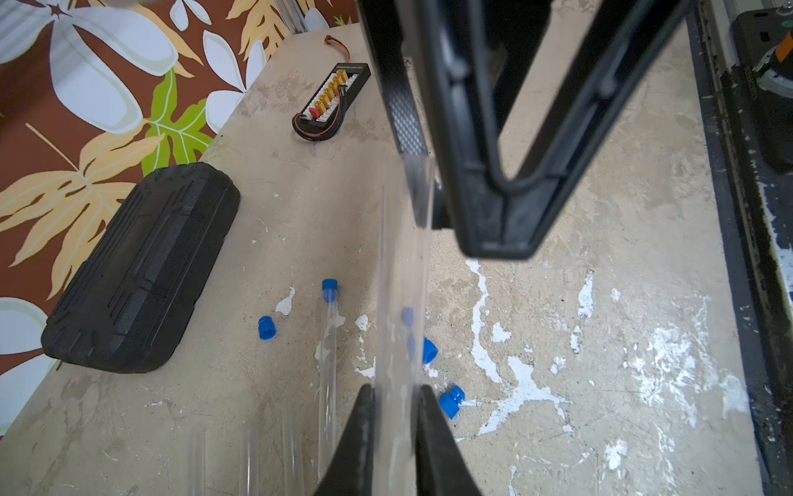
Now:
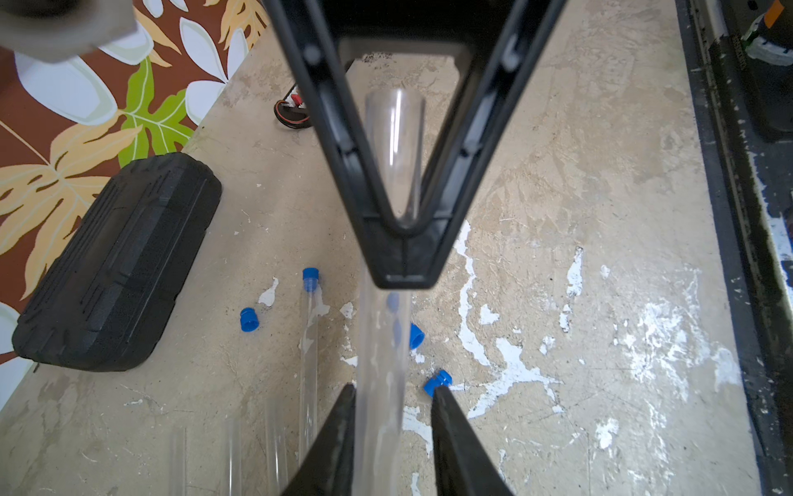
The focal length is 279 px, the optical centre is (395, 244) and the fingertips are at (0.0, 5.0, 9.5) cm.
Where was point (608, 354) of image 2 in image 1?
[618, 376]
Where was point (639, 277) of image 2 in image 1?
[649, 301]
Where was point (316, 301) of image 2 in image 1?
[333, 312]
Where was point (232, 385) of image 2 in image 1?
[250, 391]
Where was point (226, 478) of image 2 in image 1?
[244, 481]
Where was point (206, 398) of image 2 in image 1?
[224, 403]
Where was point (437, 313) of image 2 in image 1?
[450, 329]
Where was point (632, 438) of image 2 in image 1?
[640, 460]
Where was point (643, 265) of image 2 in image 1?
[653, 290]
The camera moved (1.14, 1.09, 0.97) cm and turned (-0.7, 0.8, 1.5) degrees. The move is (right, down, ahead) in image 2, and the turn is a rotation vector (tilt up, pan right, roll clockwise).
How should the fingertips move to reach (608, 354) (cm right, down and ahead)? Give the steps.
Match in image 1: (618, 376)
Lens distortion: small, but non-square pixels can throw off triangulation
Estimated depth ≈ 19.7 cm
Right of the camera ≈ 15.1 cm
Down from the camera ≈ 7.2 cm
Offset = (right, down, depth) - fingertips = (15.1, 7.2, 19.7) - (0.0, 5.0, 9.5) = (15.1, 2.2, 10.2) cm
Would closing now pinch that exact spot? no
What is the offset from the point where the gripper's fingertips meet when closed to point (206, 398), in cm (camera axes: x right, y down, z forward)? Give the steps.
Match in image 1: (224, 403)
Lens distortion: small
Corrected for the turn = (224, 403) rotated by (0.7, -0.8, -1.5) degrees = (224, 404)
Parallax in x = 224 - 206 = 18 px
Pixels from centre = 224 - 395 = -171 px
Depth = (focal length × move right - pixels from centre × move ahead) / parallax = (279 × 1.14 - (-171) × 0.97) / 18 = (318.06 - (-165.87)) / 18 = 483.93 / 18 = 26.9 cm
Right of the camera ≈ -18.3 cm
Down from the camera ≈ 13.9 cm
Offset = (right, down, depth) - fingertips = (-18.3, 13.9, 26.9) - (0.0, 5.0, 9.5) = (-18.3, 8.9, 17.4) cm
Would closing now pinch that exact spot? no
